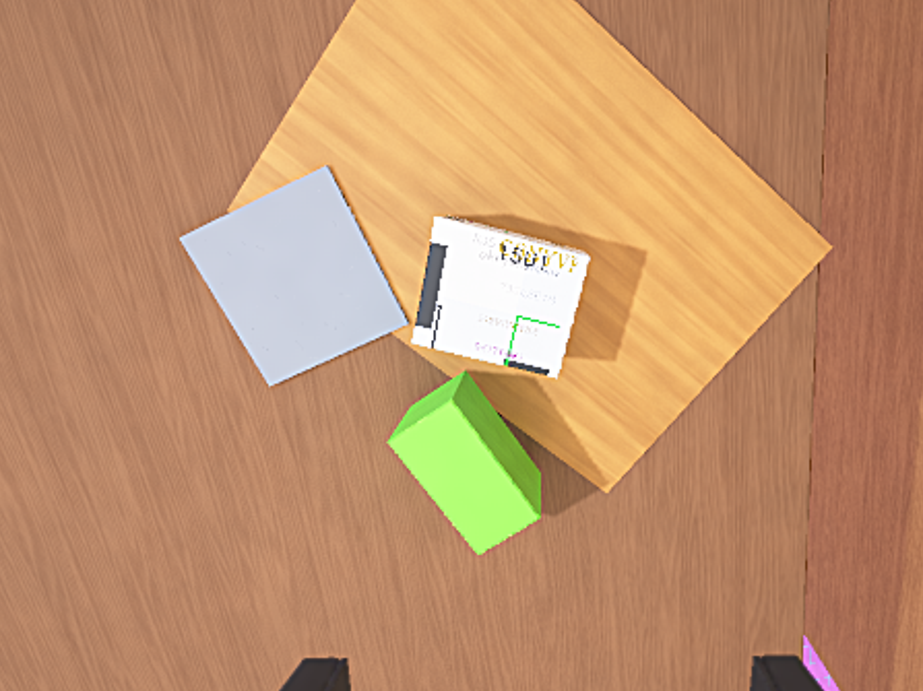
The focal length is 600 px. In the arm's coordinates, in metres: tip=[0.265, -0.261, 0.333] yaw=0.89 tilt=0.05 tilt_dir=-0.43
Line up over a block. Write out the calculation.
Block: at (469, 463)
Going straight down, the gripper lands at: (543, 361)
Gap right in the picture: about -0.041 m
Gap up in the picture: about -0.055 m
Picture right, in the arm's axes = (cos(yaw), sin(yaw)) = (cos(0.89), sin(0.89)) = (0.629, 0.777)
Picture up, in the arm's axes = (-sin(yaw), cos(yaw)) = (-0.777, 0.629)
Move = gap right * picture right + gap up * picture up = -0.041 * (0.629, 0.777) + (-0.055) * (-0.777, 0.629) = (0.017, -0.066) m
Target = tip + move = (0.265, -0.261) + (0.017, -0.066) = (0.282, -0.327) m
Distance to move = sqrt(0.017^2 + (-0.066)^2) = 0.068 m
Lined up already (within 0.02 m)? 0.068 >= 0.02, so no
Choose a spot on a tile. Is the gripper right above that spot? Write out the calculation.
Tile: at (296, 277)
Going straight down, the gripper lands at: (543, 361)
Gap right in the picture: about -0.151 m
Gap up in the picture: about 0.043 m
Picture right, in the arm's axes = (cos(yaw), sin(yaw)) = (cos(0.89), sin(0.89)) = (0.629, 0.777)
Picture up, in the arm's axes = (-sin(yaw), cos(yaw)) = (-0.777, 0.629)
Move = gap right * picture right + gap up * picture up = -0.151 * (0.629, 0.777) + 0.043 * (-0.777, 0.629) = (-0.128, -0.090) m
Target = tip + move = (0.265, -0.261) + (-0.128, -0.090) = (0.137, -0.351) m
Distance to move = sqrt((-0.128)^2 + (-0.090)^2) = 0.156 m
Lined up (within 0.02 m)? 0.156 >= 0.02, so no
